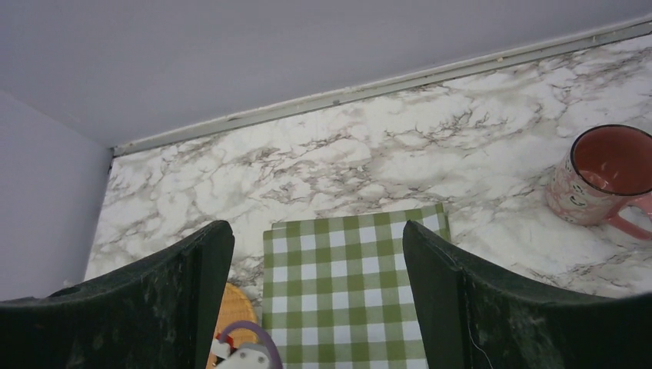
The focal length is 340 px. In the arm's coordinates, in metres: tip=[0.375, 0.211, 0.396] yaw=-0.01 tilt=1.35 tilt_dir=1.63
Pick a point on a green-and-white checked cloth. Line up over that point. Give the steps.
Green-and-white checked cloth: pixel (340, 323)
Going straight down, the gripper lands at: (410, 313)
Error right in the image ≈ -0.102 m
Error up in the image ≈ -0.010 m
Image right, in the arm's axes = (cos(yaw), sin(yaw)) = (cos(-0.01), sin(-0.01)) = (1.000, -0.010)
Image up, in the arm's axes = (-sin(yaw), cos(yaw)) = (0.010, 1.000)
Move = error right × image right + error up × image up = -0.102 × (1.000, -0.010) + (-0.010) × (0.010, 1.000) = (-0.102, -0.009) m
Target = tip + move = (0.375, 0.211) + (-0.102, -0.009) = (0.273, 0.202) m
Distance to move = √((-0.102)² + (-0.009)²) = 0.102 m
Lined up before moving (within 0.02 m)? 0.102 ≥ 0.02, so no
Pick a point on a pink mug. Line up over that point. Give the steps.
Pink mug: pixel (607, 164)
Going straight down, the gripper lands at: (410, 313)
Error right in the image ≈ 0.266 m
Error up in the image ≈ 0.156 m
Image right, in the arm's axes = (cos(yaw), sin(yaw)) = (cos(-0.01), sin(-0.01)) = (1.000, -0.010)
Image up, in the arm's axes = (-sin(yaw), cos(yaw)) = (0.010, 1.000)
Move = error right × image right + error up × image up = 0.266 × (1.000, -0.010) + 0.156 × (0.010, 1.000) = (0.268, 0.153) m
Target = tip + move = (0.375, 0.211) + (0.268, 0.153) = (0.643, 0.364) m
Distance to move = √(0.268² + 0.153²) = 0.309 m
Lined up before moving (within 0.02 m)? 0.309 ≥ 0.02, so no
